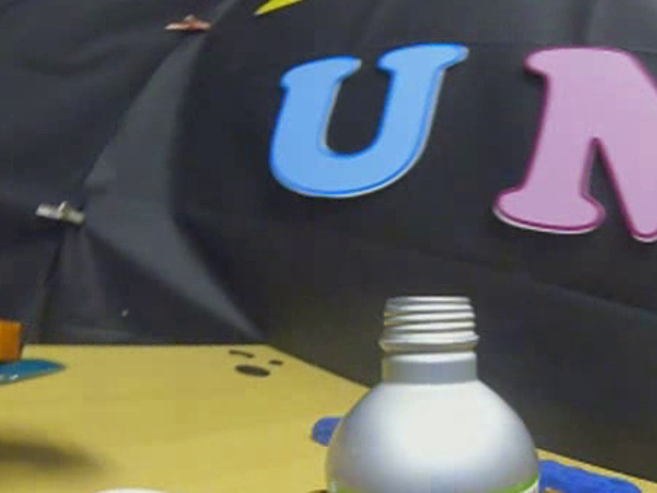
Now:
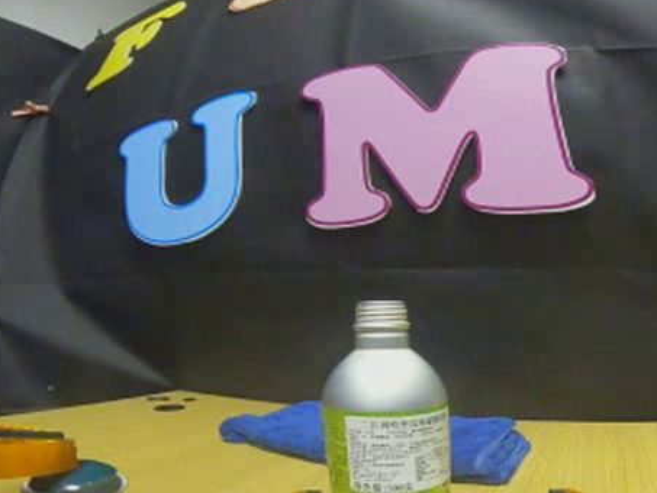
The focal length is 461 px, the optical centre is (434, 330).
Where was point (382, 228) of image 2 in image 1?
[581, 243]
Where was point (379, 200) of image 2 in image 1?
[591, 211]
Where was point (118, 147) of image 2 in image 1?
[281, 76]
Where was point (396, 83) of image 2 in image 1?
[647, 80]
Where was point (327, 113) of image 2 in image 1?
[554, 93]
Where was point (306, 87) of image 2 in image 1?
[534, 57]
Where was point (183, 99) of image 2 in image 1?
[373, 39]
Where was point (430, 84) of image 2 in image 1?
out of view
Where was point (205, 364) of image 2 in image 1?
[311, 331]
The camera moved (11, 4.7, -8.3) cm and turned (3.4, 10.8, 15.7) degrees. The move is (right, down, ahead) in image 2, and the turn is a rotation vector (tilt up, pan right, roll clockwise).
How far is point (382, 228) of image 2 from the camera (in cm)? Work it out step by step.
Same point in image 1: (581, 243)
Lens distortion: too large to triangulate
Estimated depth ≈ 58.9 cm
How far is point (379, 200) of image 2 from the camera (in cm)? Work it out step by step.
Same point in image 1: (591, 211)
Lens distortion: too large to triangulate
Estimated depth ≈ 57.9 cm
